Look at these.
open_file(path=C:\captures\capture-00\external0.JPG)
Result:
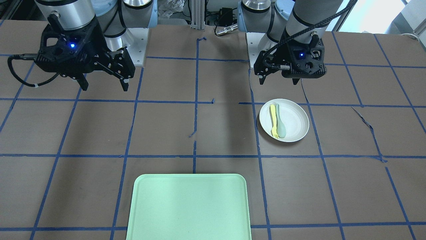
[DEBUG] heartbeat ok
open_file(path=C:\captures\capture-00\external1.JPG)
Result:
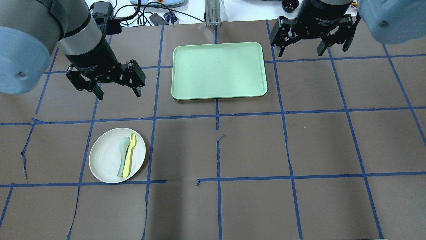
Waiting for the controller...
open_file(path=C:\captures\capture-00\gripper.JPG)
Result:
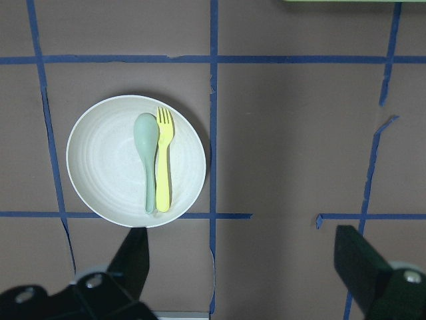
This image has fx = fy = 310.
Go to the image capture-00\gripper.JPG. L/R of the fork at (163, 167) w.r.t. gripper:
Left
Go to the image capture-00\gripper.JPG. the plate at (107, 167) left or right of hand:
Left
